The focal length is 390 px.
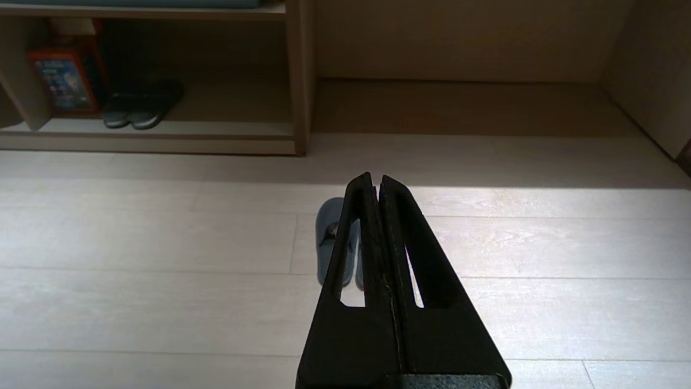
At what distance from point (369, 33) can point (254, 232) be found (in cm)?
92.7

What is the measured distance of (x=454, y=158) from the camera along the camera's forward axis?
4.029 ft

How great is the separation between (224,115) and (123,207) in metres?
0.41

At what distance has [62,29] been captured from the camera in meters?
1.20

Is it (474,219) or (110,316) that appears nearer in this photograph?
(110,316)

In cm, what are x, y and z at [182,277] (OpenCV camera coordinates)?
(-37.5, 18.9, 87.9)

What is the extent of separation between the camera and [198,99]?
1313 millimetres

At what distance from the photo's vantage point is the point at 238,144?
119.0cm

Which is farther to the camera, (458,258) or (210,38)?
(210,38)

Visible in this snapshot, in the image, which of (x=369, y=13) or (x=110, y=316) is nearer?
(x=110, y=316)

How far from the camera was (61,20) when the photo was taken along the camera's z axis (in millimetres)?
1181

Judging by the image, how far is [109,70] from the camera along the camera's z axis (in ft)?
4.26

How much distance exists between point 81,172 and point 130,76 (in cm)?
44.1

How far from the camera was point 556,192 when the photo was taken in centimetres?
111.7

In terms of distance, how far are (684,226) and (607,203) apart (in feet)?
0.62

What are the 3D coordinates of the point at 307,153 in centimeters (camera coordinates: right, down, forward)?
(-12.1, -12.9, 122.8)

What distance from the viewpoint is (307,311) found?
31.26 inches
